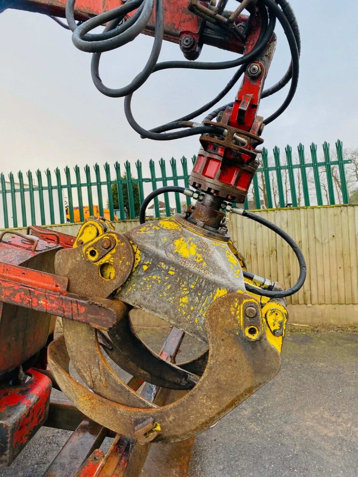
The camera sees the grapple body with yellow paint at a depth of 4.6 ft.
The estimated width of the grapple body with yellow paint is 2.7 ft.
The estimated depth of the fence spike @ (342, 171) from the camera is 15.6 ft.
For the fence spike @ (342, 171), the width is 0.2 ft.
